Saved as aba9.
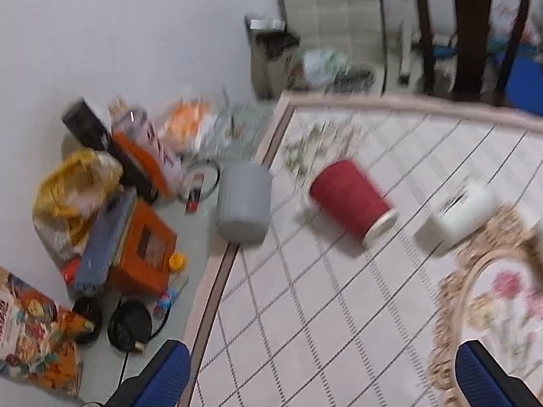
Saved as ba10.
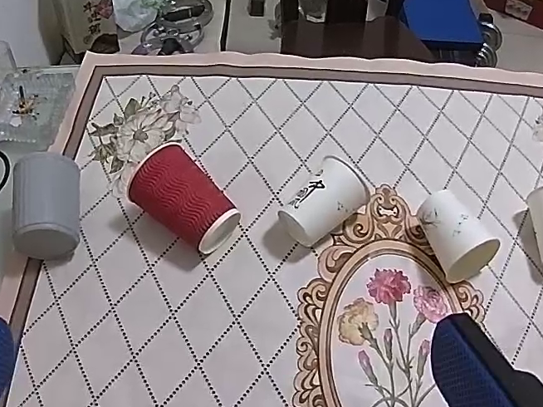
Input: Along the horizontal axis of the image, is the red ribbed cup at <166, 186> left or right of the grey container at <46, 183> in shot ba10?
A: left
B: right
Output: B
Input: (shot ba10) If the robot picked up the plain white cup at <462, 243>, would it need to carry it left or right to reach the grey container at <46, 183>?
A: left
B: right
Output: A
